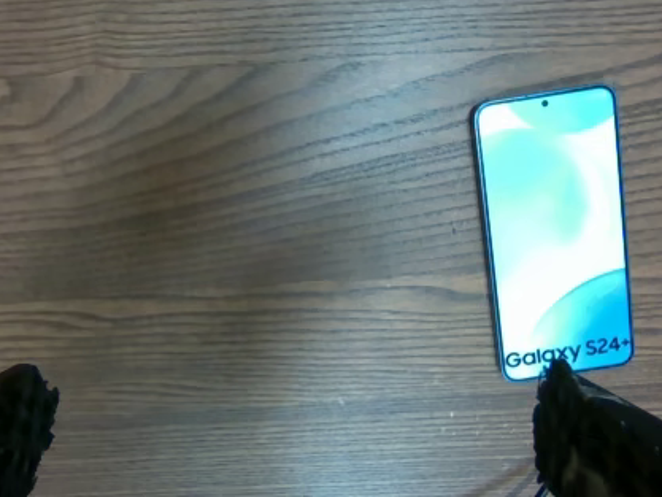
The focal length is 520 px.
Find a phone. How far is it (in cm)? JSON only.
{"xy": [546, 134], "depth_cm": 27.2}
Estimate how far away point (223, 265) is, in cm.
28.8
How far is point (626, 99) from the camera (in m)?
0.279
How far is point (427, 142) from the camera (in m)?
0.280
